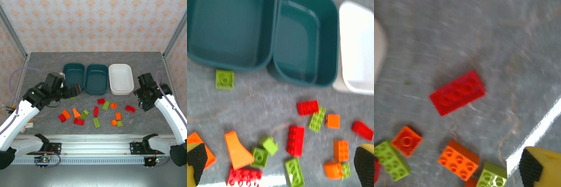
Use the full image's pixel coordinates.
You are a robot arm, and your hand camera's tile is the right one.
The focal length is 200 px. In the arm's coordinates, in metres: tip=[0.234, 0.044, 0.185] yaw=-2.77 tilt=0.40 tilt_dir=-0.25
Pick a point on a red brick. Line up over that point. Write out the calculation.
Red brick: pixel (457, 92)
Spot straight below the gripper: (489, 80)
Gap right in the picture ~ -0.034 m
Gap up in the picture ~ -0.013 m
Picture right, in the arm's axes = (cos(yaw), sin(yaw)) = (cos(-2.77), sin(-2.77)) = (-0.932, -0.363)
Picture up, in the arm's axes = (-sin(yaw), cos(yaw)) = (0.363, -0.932)
Move = gap right * picture right + gap up * picture up = -0.034 * (-0.932, -0.363) + (-0.013) * (0.363, -0.932) = (0.027, 0.024) m
Target = tip + move = (0.234, 0.044) + (0.027, 0.024) = (0.261, 0.068) m
Length of the move = sqrt(0.027**2 + 0.024**2) = 0.036 m
Lined up before moving (within 0.02 m)? 0.036 >= 0.02, so no
